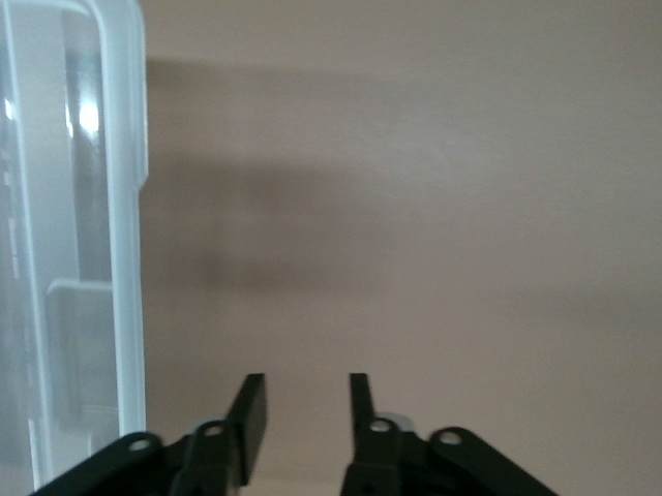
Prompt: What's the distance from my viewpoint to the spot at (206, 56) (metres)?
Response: 0.342 m.

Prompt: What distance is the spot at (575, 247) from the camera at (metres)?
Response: 0.370 m.

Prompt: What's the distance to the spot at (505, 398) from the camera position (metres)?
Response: 0.401 m.

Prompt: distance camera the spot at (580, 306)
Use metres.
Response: 0.381 m.

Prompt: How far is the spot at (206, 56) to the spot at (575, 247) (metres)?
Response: 0.374 m.

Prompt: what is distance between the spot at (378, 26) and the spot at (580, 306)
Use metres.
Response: 0.318 m.

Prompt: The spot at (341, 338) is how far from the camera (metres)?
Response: 0.391 m.

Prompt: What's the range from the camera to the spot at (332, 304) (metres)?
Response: 0.384 m.

